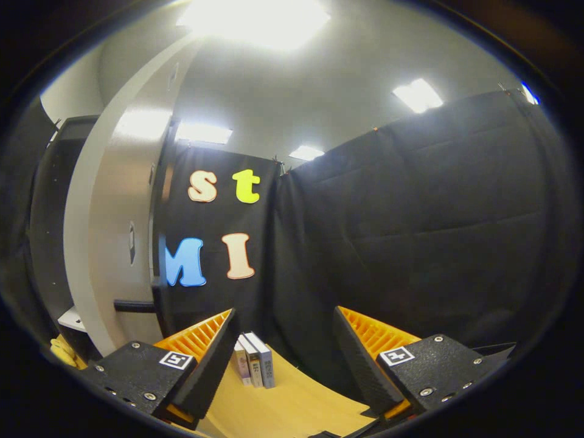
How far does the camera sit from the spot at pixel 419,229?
roughly 56.0 cm

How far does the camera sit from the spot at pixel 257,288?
roughly 97.6 cm

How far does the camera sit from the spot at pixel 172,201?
roughly 89.7 cm

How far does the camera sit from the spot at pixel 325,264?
roughly 83.7 cm

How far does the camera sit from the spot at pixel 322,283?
roughly 82.2 cm

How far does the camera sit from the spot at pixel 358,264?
roughly 71.1 cm

